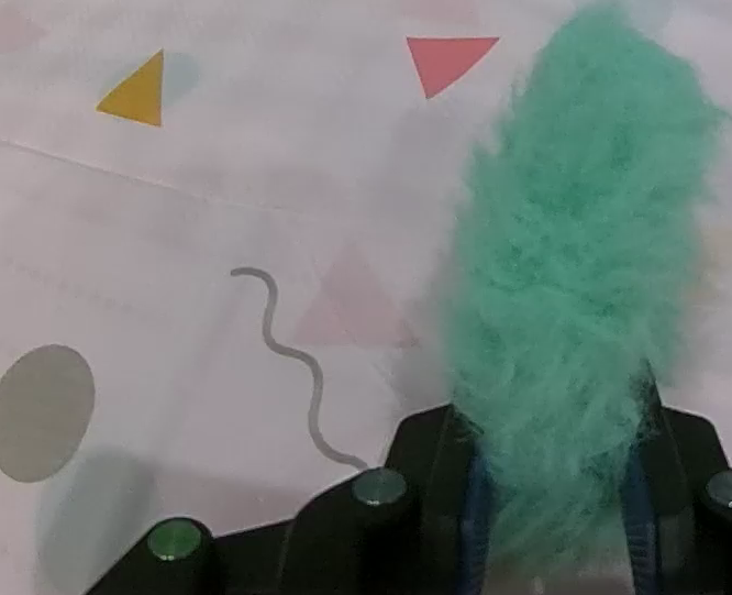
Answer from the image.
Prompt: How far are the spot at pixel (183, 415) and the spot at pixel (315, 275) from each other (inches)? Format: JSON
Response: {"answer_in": 1.7}

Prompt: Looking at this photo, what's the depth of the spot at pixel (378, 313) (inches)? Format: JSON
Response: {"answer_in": 5.6}

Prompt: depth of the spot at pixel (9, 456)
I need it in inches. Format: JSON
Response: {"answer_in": 5.4}

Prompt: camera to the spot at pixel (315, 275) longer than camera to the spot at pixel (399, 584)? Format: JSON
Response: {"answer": true}

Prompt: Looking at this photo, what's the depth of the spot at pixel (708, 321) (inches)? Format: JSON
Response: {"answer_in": 5.1}

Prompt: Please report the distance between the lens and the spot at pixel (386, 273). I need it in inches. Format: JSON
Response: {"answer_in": 5.8}

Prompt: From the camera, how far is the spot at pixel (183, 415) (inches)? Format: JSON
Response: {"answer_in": 5.4}

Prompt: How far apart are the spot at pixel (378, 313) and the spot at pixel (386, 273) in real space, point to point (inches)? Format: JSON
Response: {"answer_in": 0.4}

